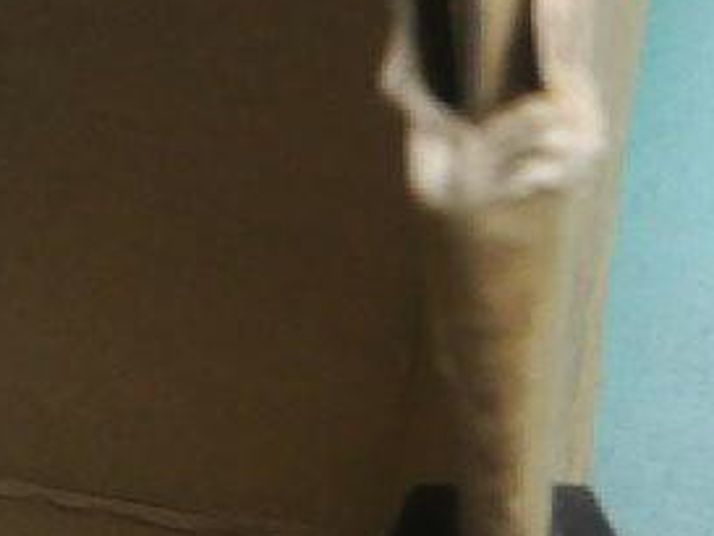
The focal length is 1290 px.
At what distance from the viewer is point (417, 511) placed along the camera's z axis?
0.11 m

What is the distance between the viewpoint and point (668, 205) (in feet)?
1.04

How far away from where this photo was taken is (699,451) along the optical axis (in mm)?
275

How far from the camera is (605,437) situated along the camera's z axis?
0.914 ft

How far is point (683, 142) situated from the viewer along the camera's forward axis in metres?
0.33

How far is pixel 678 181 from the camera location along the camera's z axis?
0.32 m

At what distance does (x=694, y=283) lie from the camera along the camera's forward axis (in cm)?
30.2

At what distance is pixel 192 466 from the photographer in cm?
24.9
